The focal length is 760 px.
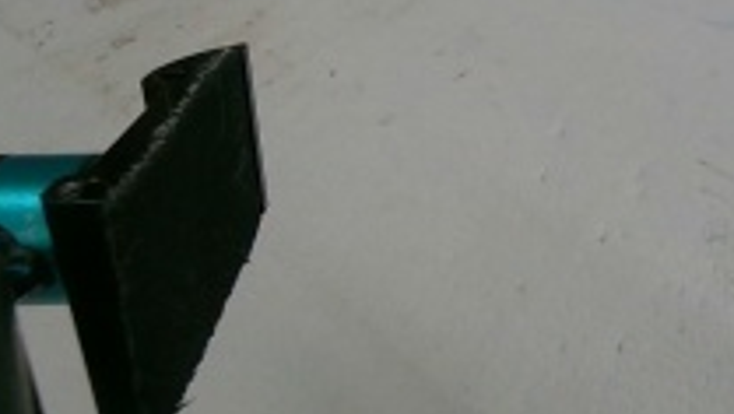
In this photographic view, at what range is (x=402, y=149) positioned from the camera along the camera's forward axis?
9.29 inches

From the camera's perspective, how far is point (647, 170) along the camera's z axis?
0.218 m

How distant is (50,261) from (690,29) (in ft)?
0.779

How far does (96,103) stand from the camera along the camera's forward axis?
0.267 m

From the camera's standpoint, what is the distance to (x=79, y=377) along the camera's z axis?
200 mm

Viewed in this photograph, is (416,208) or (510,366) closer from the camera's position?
(510,366)

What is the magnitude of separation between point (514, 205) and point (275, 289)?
7.0 cm

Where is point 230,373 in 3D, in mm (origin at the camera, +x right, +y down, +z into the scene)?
(-32, 40, 195)

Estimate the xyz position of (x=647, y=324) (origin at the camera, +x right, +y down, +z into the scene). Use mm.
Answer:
(70, 29, 187)

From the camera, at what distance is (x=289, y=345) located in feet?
0.648

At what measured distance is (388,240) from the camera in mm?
214

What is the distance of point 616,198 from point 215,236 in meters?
0.145

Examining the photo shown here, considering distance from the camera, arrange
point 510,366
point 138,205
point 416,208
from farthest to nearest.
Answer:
point 416,208
point 510,366
point 138,205

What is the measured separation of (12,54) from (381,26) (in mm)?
135

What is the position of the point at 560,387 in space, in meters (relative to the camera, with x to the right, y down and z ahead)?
(0.046, 0.042, 0.179)

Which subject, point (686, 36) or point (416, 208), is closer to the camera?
point (416, 208)

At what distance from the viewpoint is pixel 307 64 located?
26.9 cm

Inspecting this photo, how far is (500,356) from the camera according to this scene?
0.187m

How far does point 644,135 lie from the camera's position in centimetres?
22.7

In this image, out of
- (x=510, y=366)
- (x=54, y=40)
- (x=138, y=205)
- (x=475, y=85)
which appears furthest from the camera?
(x=54, y=40)

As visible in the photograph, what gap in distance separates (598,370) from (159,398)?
0.125 metres

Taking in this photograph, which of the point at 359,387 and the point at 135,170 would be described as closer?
the point at 135,170

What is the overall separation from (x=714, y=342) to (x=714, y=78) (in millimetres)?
100
